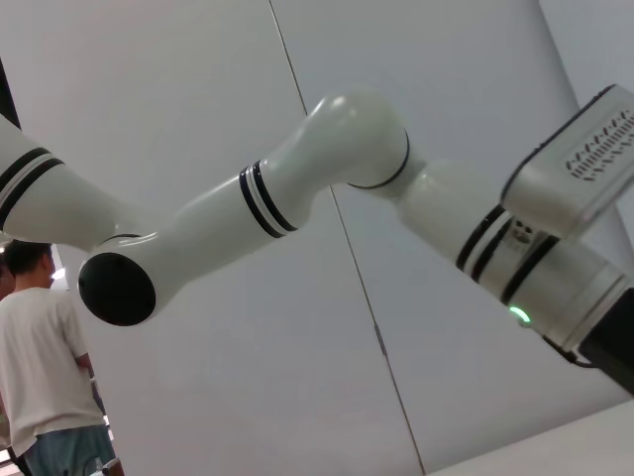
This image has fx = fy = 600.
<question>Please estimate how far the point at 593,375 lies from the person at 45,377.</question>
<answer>225 cm</answer>
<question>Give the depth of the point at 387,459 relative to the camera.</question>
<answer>85 cm</answer>
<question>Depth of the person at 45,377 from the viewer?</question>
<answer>247 cm</answer>
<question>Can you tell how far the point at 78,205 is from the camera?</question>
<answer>46 cm</answer>
